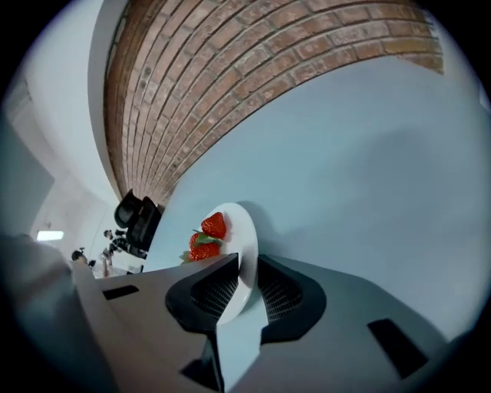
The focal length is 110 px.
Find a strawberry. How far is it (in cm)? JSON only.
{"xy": [213, 227], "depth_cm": 13.8}
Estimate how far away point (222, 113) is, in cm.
39.8
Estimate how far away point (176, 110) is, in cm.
38.9
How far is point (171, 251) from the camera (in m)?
0.287
